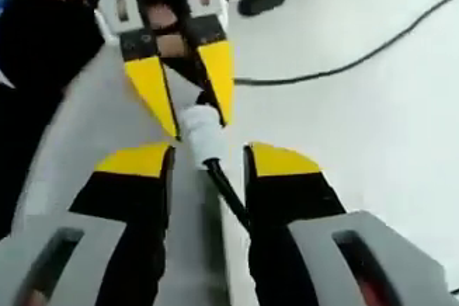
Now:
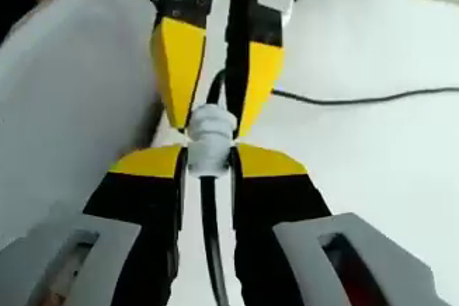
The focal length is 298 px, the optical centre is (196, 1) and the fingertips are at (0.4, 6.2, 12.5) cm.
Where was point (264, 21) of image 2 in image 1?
[205, 28]
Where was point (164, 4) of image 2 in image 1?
[125, 56]
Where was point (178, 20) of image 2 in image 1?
[134, 59]
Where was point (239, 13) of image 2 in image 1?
[185, 32]
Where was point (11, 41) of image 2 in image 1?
[49, 139]
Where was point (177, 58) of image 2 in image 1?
[145, 85]
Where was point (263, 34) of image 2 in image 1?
[210, 37]
